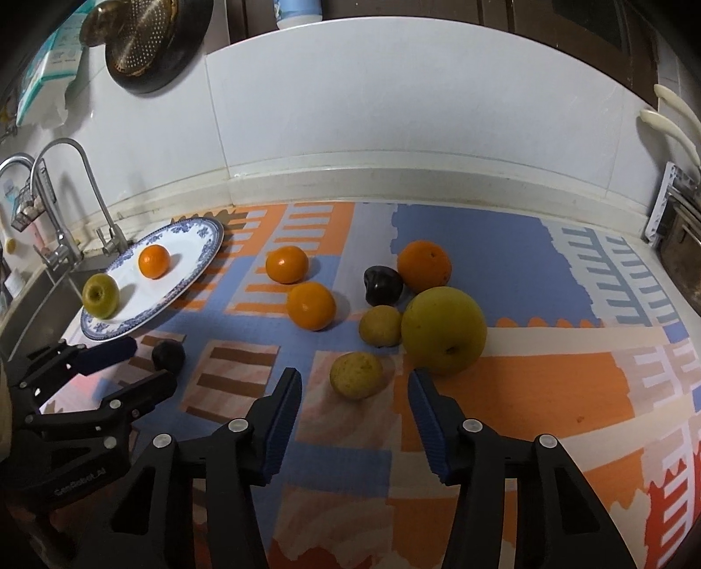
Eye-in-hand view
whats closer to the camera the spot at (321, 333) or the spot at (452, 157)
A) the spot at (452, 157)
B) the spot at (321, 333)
B
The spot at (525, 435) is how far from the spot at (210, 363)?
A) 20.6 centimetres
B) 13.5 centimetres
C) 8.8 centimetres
A
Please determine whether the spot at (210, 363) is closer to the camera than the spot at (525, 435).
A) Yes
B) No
B
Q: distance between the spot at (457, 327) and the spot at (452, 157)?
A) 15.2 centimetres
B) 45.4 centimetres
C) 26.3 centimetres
C
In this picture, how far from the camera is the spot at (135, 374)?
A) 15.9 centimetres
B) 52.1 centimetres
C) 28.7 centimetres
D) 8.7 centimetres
A
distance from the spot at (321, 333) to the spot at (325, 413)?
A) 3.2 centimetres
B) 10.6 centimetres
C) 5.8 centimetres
C
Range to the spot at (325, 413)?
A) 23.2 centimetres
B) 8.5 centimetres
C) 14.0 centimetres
C
